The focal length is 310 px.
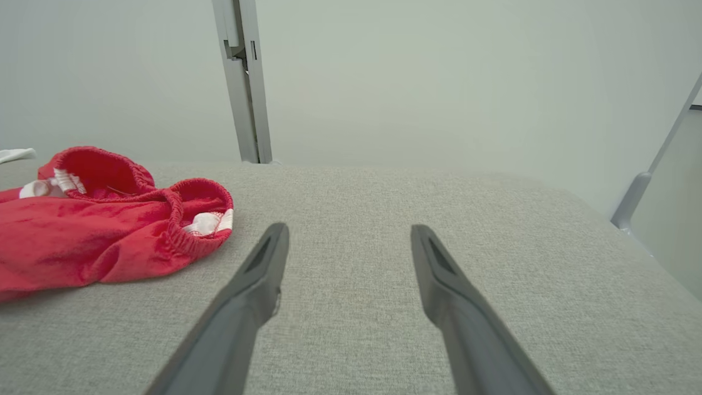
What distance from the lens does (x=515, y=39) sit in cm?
62.3

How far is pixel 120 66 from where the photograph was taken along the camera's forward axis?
637 mm

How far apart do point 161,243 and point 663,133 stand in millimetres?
1021

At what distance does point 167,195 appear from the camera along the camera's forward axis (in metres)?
0.246

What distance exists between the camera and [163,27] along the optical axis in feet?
1.976

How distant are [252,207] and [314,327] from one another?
0.163 m

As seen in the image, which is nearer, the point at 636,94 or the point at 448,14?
the point at 448,14

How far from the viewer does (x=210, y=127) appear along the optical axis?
0.710 m

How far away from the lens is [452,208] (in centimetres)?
35.0

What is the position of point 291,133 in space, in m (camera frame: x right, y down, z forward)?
(-0.138, -0.149, 0.719)

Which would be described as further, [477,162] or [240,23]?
[477,162]

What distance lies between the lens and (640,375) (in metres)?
0.195

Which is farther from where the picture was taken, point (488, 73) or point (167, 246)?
point (488, 73)

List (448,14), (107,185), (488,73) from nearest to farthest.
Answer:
(107,185) < (448,14) < (488,73)

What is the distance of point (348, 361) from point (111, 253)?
0.190m

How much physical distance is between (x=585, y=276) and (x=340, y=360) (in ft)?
0.750

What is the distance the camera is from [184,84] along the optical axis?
659 mm

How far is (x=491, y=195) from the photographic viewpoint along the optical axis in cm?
38.8

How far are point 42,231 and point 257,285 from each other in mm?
230

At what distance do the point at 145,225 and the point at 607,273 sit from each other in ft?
1.309

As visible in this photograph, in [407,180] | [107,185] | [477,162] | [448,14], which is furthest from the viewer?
[477,162]

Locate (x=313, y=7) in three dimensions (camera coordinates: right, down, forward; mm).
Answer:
(-72, -363, 593)

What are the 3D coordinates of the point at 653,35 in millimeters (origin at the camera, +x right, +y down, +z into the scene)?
(606, -325, 616)
